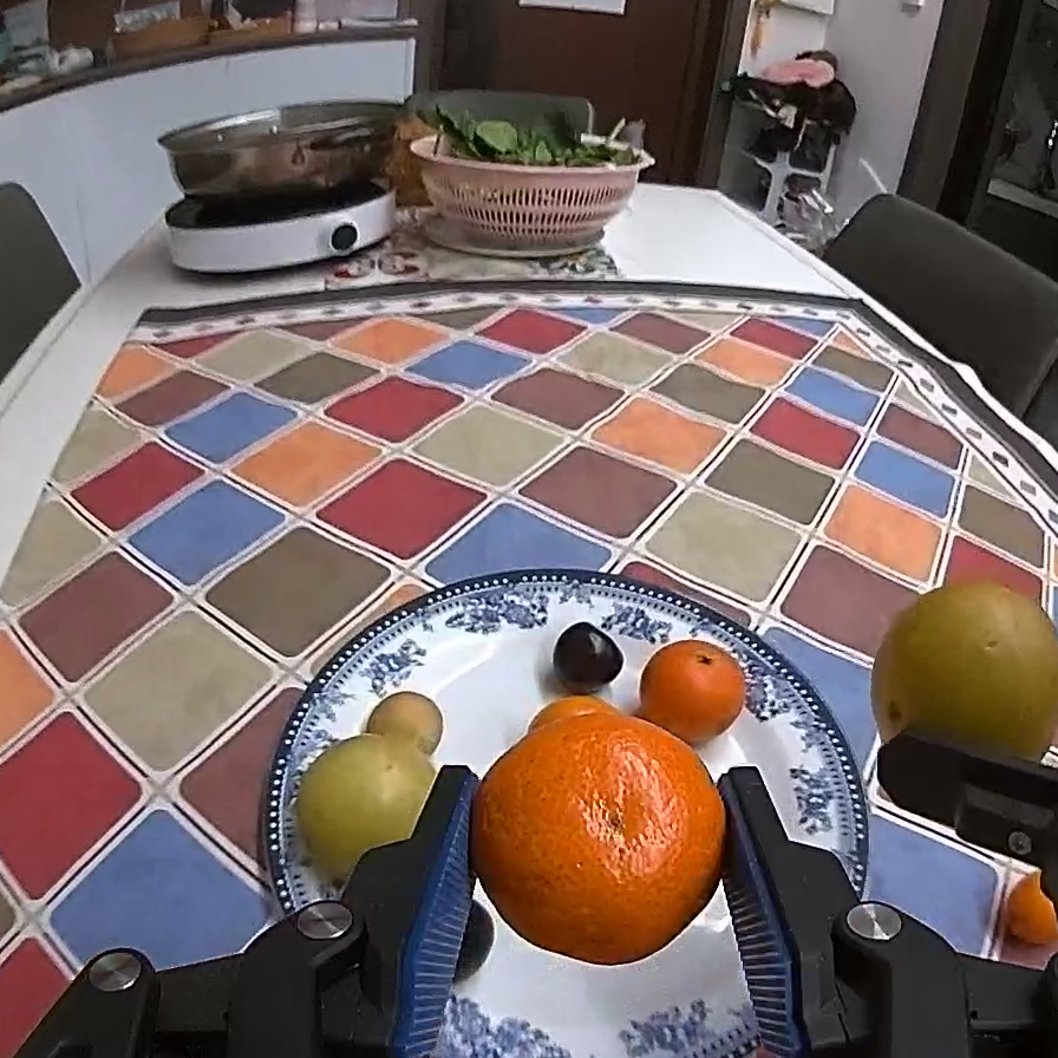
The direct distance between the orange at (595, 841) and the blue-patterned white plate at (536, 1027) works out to 140mm.
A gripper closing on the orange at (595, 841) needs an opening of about 37mm.
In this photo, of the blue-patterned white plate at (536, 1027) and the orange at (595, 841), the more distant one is the blue-patterned white plate.
